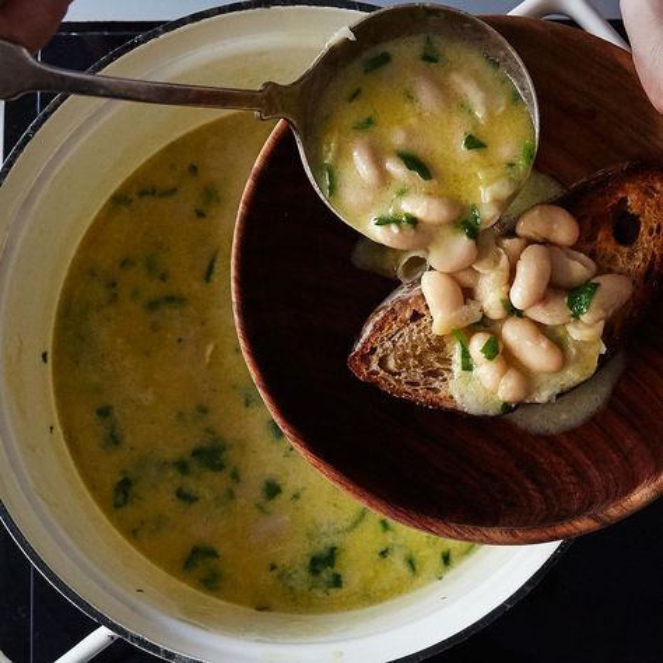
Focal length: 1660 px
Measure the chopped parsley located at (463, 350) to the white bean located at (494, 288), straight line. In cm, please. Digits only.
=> 2.0
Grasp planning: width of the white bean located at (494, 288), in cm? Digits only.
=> 0.9
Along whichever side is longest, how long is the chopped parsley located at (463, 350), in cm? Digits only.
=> 1.2
